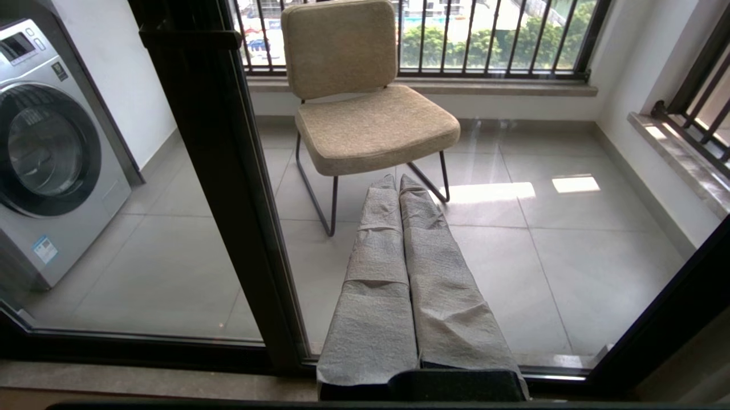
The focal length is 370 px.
Which one's nearer, pixel (x=509, y=124) or the chair located at (x=370, y=120)? -> chair located at (x=370, y=120)
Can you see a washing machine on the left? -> Yes, you can.
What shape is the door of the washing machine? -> Round.
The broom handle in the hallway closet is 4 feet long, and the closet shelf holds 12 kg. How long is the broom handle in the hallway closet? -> The broom handle in the hallway closet is 4 feet long.
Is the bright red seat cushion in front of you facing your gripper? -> The seat cushion in front of you isn't red; it's beige.
